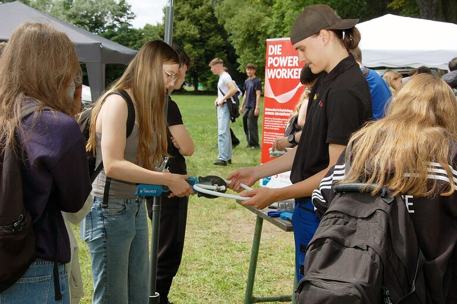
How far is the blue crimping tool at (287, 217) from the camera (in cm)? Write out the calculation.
Opposite edges: (279, 217), (292, 217)
True size across the view: about 7.3 cm
Apparent size = 292 - 279 = 13 px
Focal length: about 470 px
Distance = focal length * true size / apparent size = 470 * 7.3 / 13 = 263.9 cm
